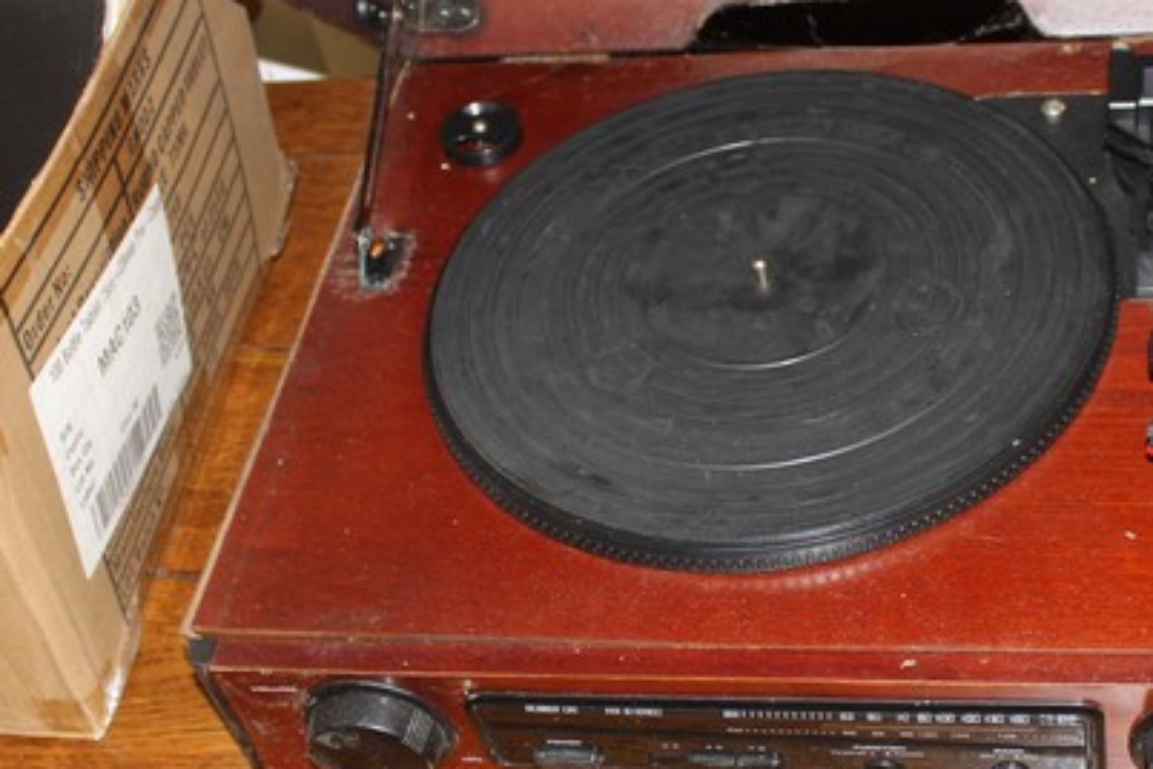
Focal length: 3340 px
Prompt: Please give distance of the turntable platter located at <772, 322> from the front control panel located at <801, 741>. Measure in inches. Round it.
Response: That's roughly 5 inches.

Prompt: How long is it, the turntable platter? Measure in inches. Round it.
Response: 8 inches, roughly.

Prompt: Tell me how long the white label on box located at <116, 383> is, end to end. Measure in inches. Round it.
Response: About 5 inches.

